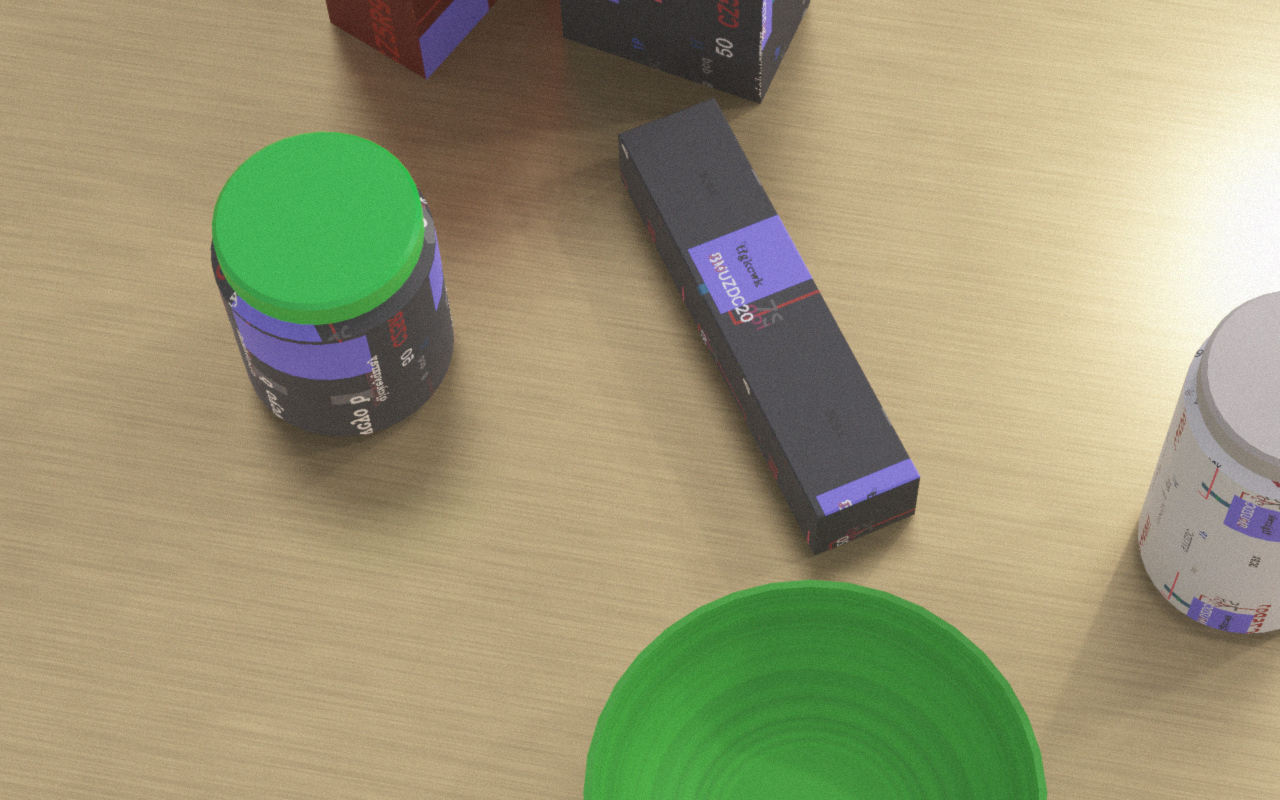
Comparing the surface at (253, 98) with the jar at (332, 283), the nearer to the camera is the jar at (332, 283).
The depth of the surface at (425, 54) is 1.155 metres.
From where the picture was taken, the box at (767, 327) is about 1.063 metres away.
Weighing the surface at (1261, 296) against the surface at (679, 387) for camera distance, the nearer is the surface at (1261, 296).
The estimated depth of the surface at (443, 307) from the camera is 1.061 metres.
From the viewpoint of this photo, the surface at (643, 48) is 1.158 metres away.
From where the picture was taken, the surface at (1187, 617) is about 1.038 metres away.
